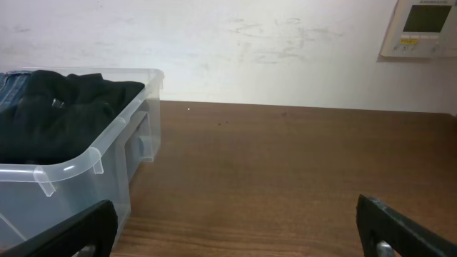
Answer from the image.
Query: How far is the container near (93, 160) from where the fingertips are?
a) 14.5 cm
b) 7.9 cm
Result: a)
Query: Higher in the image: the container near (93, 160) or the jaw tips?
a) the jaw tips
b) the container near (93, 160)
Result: b)
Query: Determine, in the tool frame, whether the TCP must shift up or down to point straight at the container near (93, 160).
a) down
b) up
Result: a)
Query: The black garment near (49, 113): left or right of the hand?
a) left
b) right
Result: a)
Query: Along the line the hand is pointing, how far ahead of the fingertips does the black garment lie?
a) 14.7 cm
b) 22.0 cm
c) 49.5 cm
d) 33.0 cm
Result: a)
